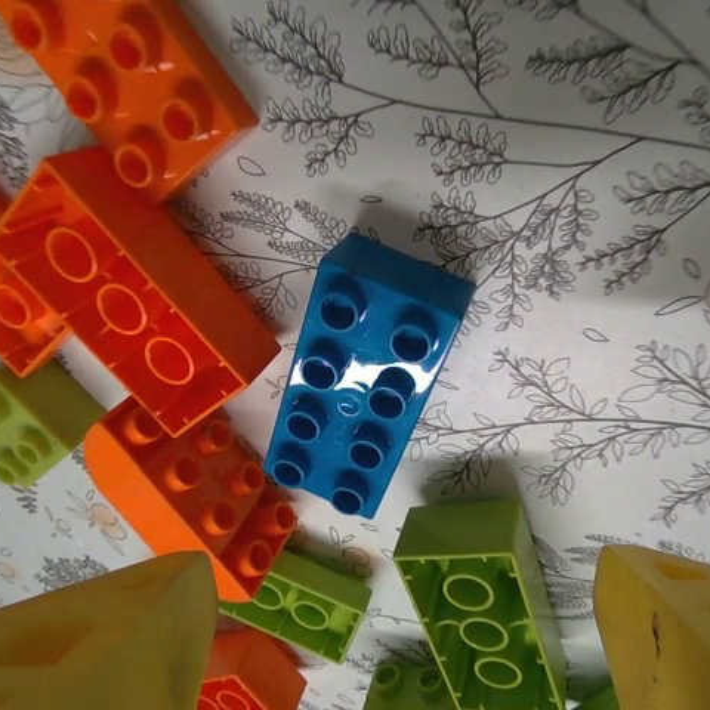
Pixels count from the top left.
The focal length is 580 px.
**Question:** From the camera's view, which side of the gripper, right or left, is the same side the green lego at (x=30, y=420) is on?
**Answer:** Left.

**Question:** Suppose the orange brick at (x=135, y=73) were carried across to the other side of the gripper. Would the gripper then be to the left of it, as the camera sees it?
**Answer:** Yes.

**Question:** If this photo were flipped upside down, would the green lego at (x=30, y=420) appear above the orange brick at (x=135, y=73)?
**Answer:** Yes.

**Question:** Which way does the orange brick at (x=135, y=73) travel if it's shoved outward, away from the photo's middle, left or right?
**Answer:** Left.

**Question:** If the blue lego at (x=385, y=314) were pushed sideways until it fit snugly against the green lego at (x=30, y=420), which way would it travel in the photo, right or left?
**Answer:** Left.

**Question:** Would the orange brick at (x=135, y=73) need a longer hook than the green brick at (x=309, y=605) to pull it in to the camera?
**Answer:** No.

